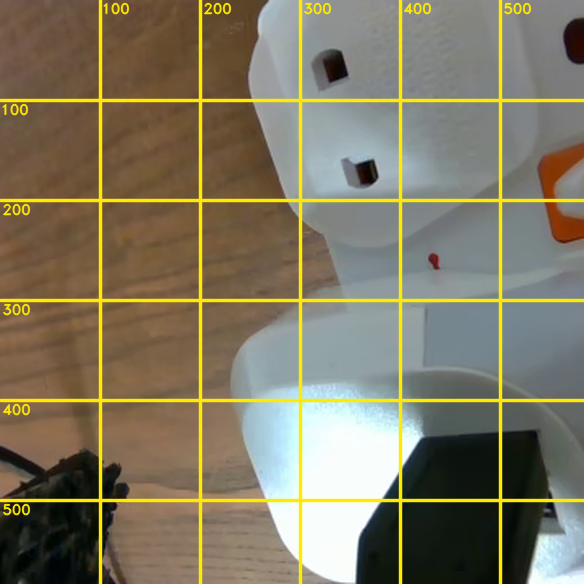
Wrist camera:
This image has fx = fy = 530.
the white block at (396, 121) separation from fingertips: 2.5 inches
